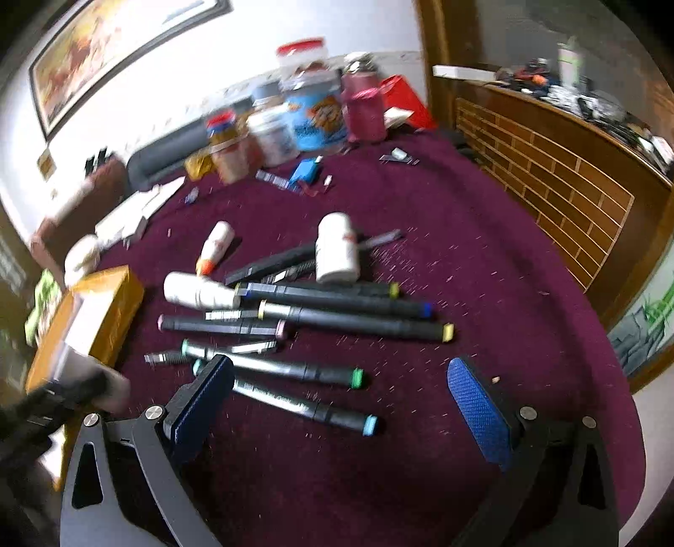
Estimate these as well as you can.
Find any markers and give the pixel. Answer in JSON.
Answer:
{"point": [350, 314]}
